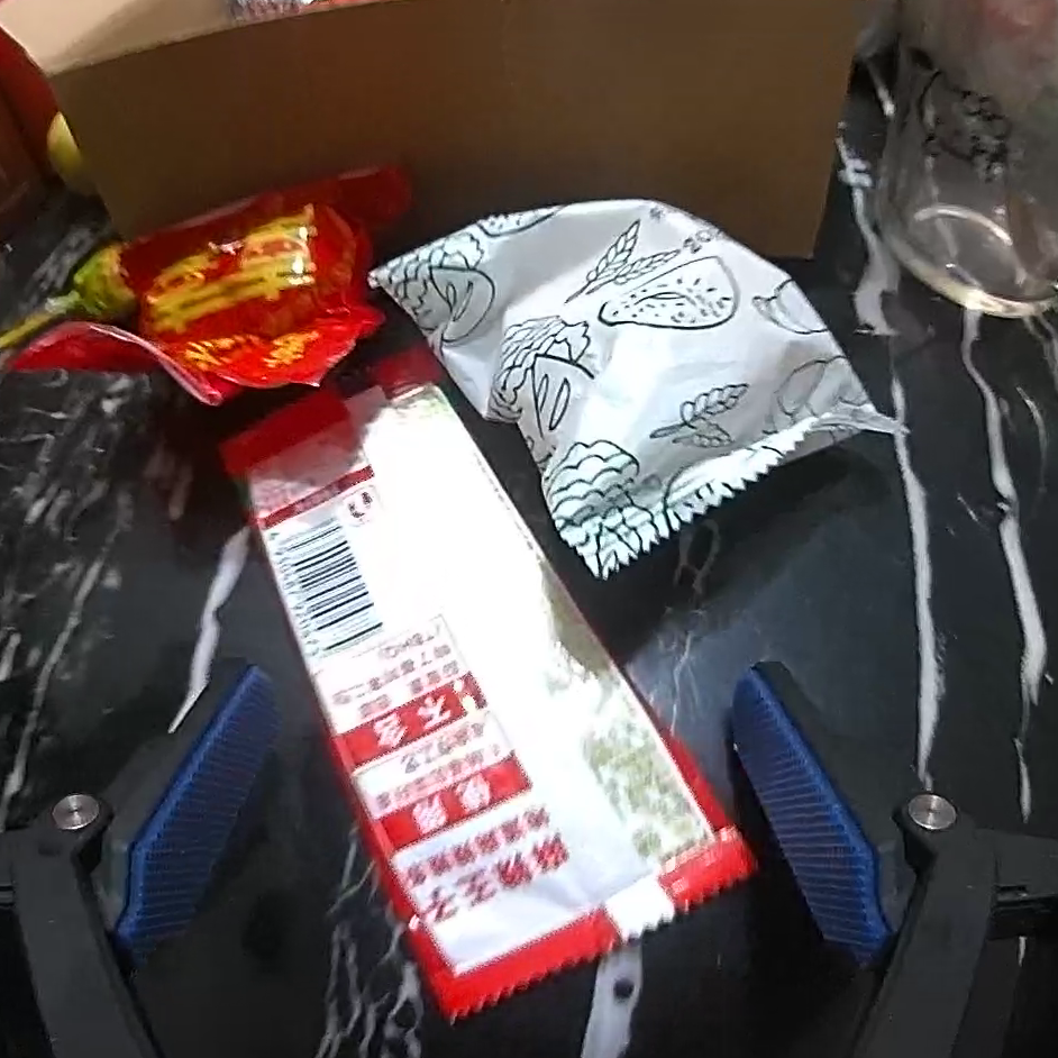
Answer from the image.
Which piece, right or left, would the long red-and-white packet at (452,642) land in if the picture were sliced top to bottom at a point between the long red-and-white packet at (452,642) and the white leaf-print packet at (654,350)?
left
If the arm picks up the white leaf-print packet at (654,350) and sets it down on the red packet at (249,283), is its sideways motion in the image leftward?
yes
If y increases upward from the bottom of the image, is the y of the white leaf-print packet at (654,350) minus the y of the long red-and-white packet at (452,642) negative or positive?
positive
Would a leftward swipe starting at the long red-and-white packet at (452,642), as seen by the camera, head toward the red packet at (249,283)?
yes
